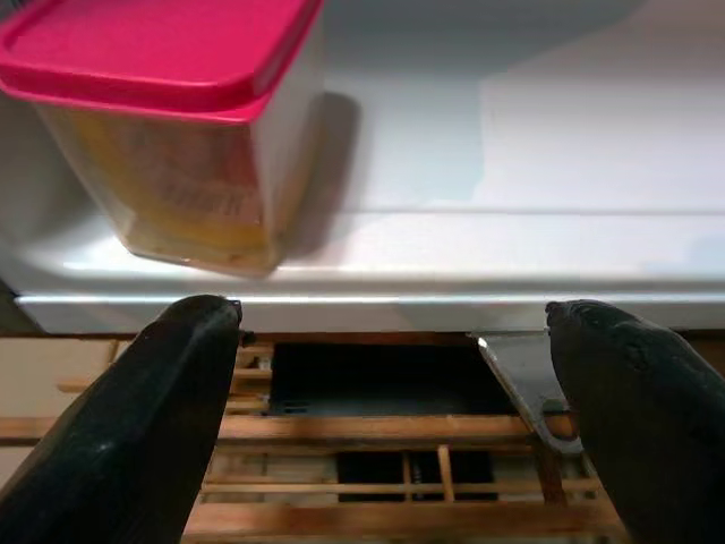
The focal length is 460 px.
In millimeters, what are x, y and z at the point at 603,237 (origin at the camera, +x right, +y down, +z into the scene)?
(77, -9, 146)

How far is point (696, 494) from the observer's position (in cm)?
6.0

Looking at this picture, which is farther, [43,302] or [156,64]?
[43,302]

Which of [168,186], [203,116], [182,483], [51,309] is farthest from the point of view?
[51,309]

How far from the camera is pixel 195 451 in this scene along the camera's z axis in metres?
0.075

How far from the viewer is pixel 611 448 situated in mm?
77

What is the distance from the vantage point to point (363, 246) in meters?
0.146

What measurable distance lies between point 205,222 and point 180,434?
0.083m

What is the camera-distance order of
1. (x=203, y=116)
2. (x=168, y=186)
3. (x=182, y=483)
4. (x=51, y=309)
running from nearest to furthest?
1. (x=182, y=483)
2. (x=203, y=116)
3. (x=168, y=186)
4. (x=51, y=309)

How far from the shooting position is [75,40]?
0.368ft

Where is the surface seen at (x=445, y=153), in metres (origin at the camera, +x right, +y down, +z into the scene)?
(0.031, -0.042, 0.171)

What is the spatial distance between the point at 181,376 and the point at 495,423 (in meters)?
0.114

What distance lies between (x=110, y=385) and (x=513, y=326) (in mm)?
125

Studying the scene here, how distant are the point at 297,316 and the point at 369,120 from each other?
0.085m

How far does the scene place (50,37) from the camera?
11.2 cm

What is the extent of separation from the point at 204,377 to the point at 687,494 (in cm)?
7.3

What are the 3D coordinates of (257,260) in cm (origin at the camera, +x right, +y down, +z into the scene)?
(-3.2, -0.2, 14.3)

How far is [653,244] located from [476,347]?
0.068m

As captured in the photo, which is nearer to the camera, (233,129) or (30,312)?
(233,129)

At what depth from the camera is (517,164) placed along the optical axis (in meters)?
0.167

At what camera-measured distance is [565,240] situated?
0.475 ft

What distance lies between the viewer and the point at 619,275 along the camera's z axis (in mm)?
139

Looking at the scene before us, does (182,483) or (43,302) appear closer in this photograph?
(182,483)
